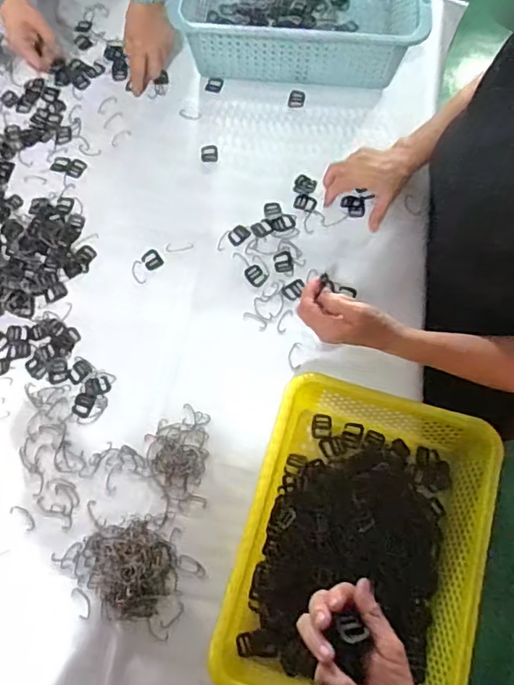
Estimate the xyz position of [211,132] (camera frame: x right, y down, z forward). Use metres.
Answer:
(-0.076, -0.344, 0.938)

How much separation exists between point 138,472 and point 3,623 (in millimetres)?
236

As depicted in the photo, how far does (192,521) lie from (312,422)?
0.660 feet

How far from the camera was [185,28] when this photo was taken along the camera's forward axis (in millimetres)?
892

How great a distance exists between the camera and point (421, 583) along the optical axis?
669mm

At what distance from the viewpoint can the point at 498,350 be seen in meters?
0.675

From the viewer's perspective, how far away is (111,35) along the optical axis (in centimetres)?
104.0

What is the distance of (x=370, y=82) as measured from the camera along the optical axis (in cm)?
96.2

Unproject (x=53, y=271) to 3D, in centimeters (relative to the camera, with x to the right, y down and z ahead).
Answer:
(-30.4, -10.5, 83.3)

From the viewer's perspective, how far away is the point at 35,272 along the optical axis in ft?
2.718

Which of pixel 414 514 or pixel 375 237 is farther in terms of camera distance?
pixel 375 237

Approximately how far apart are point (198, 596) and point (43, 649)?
0.626 feet

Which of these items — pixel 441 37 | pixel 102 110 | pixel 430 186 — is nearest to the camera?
pixel 430 186

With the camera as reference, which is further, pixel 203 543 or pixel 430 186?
pixel 430 186

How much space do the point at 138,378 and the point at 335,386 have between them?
0.885 ft

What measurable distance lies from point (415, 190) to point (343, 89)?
0.248 meters

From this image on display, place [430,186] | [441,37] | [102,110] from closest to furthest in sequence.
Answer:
[430,186] → [102,110] → [441,37]

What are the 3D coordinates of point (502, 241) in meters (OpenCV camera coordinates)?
(0.298, -0.123, 0.706)

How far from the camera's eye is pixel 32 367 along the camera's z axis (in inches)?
30.52

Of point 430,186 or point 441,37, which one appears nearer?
point 430,186

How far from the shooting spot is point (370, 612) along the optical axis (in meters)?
0.455

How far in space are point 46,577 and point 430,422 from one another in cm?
51.2

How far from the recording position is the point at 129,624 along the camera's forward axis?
65.4 centimetres
